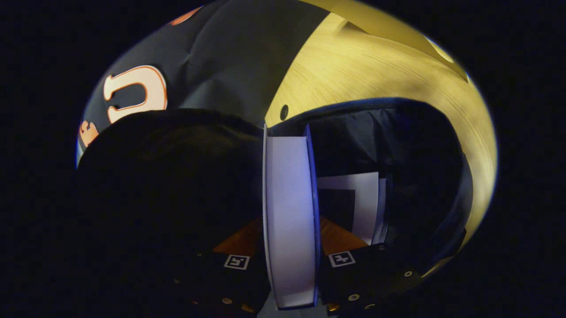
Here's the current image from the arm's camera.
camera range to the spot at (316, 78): 26.4cm
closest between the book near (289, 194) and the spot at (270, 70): The book near (289, 194)
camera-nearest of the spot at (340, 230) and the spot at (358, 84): The spot at (340, 230)
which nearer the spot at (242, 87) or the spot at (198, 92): The spot at (198, 92)
